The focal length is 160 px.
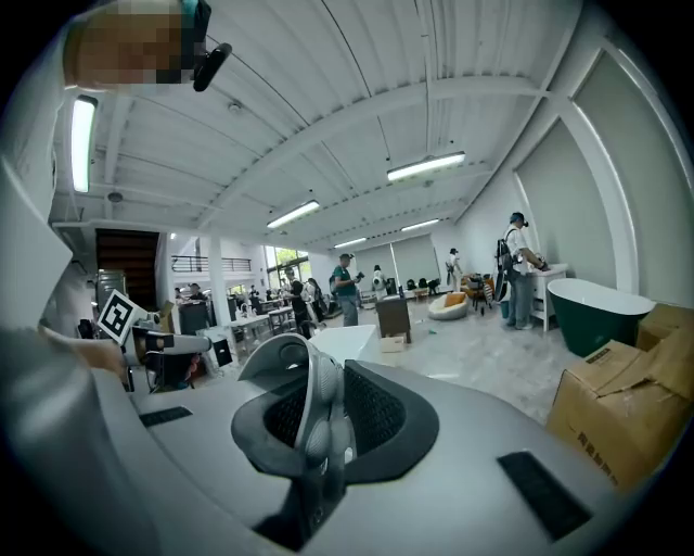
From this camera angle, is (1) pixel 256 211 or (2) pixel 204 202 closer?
(2) pixel 204 202

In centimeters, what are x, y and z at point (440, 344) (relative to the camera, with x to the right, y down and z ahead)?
(137.3, 92.2, 203.7)

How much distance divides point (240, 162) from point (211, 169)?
0.42 meters

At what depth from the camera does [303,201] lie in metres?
3.11

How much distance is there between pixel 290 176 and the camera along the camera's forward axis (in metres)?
2.28

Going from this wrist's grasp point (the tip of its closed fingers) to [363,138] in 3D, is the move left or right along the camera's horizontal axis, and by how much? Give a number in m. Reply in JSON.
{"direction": "right", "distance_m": 0.273}

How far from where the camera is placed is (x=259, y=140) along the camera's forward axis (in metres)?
1.47

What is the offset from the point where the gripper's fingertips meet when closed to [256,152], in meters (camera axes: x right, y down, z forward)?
(-1.111, -1.680, 1.531)

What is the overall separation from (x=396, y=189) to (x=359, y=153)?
1.27 meters

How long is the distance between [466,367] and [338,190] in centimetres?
342.2

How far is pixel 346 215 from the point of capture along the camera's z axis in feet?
13.39

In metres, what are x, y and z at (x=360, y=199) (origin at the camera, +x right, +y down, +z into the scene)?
(0.360, -1.741, 3.322)

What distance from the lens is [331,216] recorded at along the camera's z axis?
3.96 meters

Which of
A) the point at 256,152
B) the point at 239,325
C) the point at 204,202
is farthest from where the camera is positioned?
the point at 239,325

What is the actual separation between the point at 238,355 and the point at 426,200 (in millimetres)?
5625

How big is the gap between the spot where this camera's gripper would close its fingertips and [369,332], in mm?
1855

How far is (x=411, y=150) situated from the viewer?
2058 millimetres

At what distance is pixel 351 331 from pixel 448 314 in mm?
2017

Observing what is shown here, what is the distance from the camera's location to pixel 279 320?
3913 millimetres

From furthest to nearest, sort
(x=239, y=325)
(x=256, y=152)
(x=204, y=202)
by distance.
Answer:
1. (x=239, y=325)
2. (x=204, y=202)
3. (x=256, y=152)

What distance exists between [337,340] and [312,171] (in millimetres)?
2489

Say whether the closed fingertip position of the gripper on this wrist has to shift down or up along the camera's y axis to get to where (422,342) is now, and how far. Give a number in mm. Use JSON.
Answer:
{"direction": "down", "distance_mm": 909}

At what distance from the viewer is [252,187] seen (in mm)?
2262

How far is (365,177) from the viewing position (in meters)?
2.70

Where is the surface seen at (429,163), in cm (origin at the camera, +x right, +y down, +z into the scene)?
(129.2, -174.8, 199.2)
